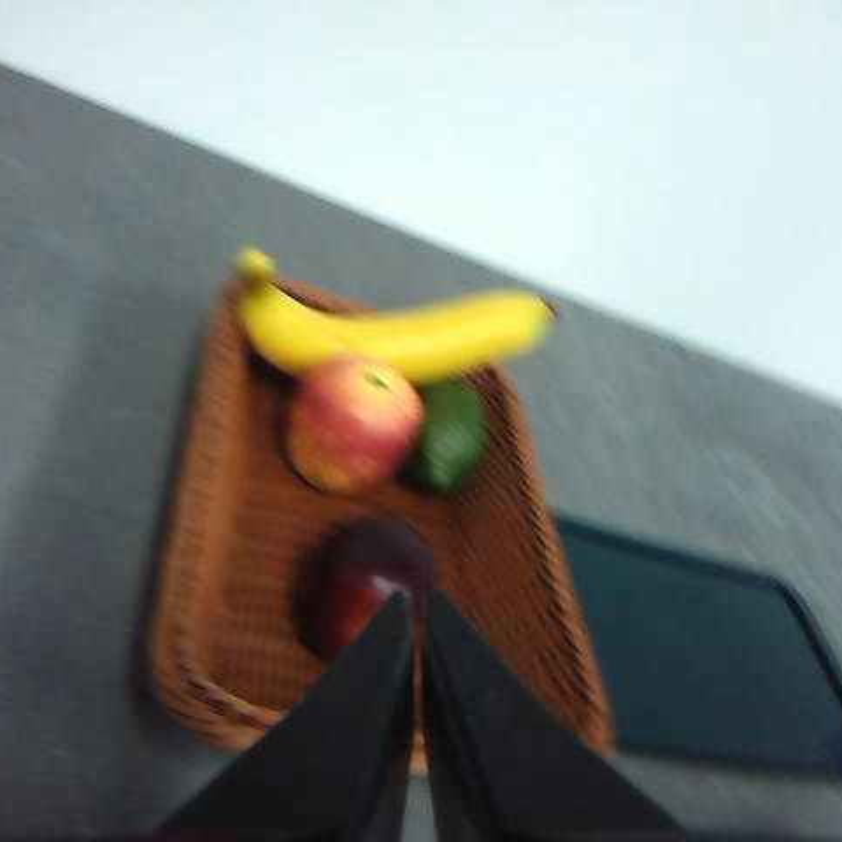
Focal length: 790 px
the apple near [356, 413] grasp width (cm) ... 6.7
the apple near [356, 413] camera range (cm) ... 40.2
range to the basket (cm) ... 34.1
